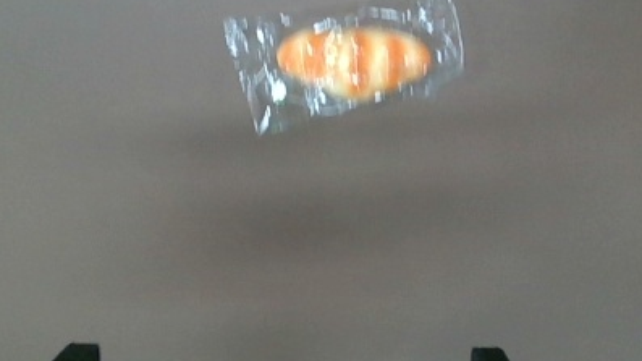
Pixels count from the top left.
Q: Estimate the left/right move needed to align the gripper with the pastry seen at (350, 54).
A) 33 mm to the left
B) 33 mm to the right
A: B
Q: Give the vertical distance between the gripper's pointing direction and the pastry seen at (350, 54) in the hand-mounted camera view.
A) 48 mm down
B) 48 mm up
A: B
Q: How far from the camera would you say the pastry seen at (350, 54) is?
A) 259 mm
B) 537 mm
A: B
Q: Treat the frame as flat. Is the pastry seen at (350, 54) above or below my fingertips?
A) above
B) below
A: A
